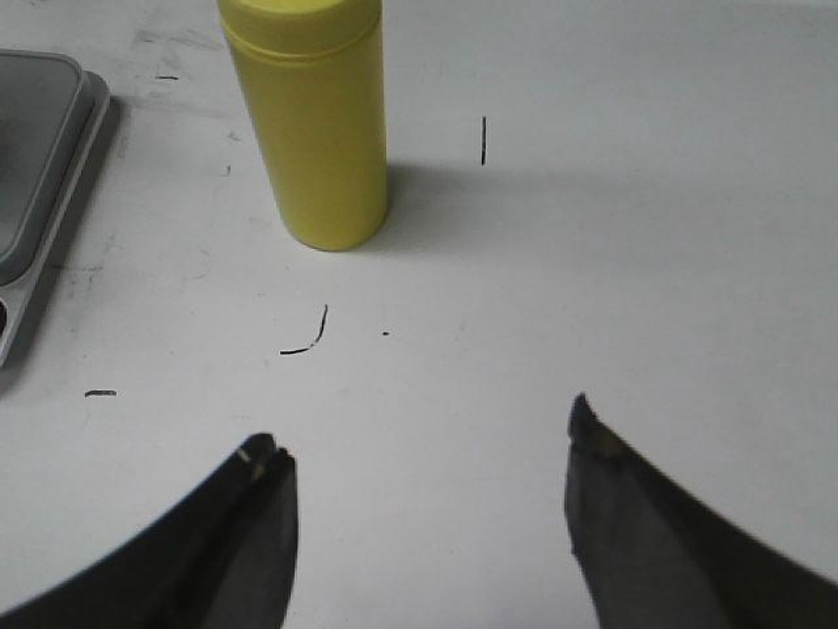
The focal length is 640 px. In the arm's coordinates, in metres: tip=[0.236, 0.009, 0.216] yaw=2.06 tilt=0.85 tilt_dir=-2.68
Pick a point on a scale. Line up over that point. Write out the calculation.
Scale: at (54, 104)
Where the gripper would land: (423, 577)
Error right in the picture ≈ -0.200 m
Error up in the picture ≈ 0.243 m
Picture right, in the arm's axes = (cos(yaw), sin(yaw)) = (cos(2.06), sin(2.06)) = (-0.470, 0.883)
Picture up, in the arm's axes = (-sin(yaw), cos(yaw)) = (-0.883, -0.470)
Move = error right × picture right + error up × picture up = -0.200 × (-0.470, 0.883) + 0.243 × (-0.883, -0.470) = (-0.121, -0.291) m
Target = tip + move = (0.236, 0.009) + (-0.121, -0.291) = (0.115, -0.282) m
Distance to move = √((-0.121)² + (-0.291)²) = 0.315 m
Lined up before moving (within 0.02 m)? 0.315 ≥ 0.02, so no
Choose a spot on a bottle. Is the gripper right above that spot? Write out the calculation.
Bottle: at (307, 55)
Where the gripper would land: (423, 577)
Error right in the picture ≈ -0.040 m
Error up in the picture ≈ 0.167 m
Picture right, in the arm's axes = (cos(yaw), sin(yaw)) = (cos(2.06), sin(2.06)) = (-0.470, 0.883)
Picture up, in the arm's axes = (-sin(yaw), cos(yaw)) = (-0.883, -0.470)
Move = error right × picture right + error up × picture up = -0.040 × (-0.470, 0.883) + 0.167 × (-0.883, -0.470) = (-0.129, -0.114) m
Target = tip + move = (0.236, 0.009) + (-0.129, -0.114) = (0.107, -0.105) m
Distance to move = √((-0.129)² + (-0.114)²) = 0.172 m
Lined up (within 0.02 m)? 0.172 ≥ 0.02, so no
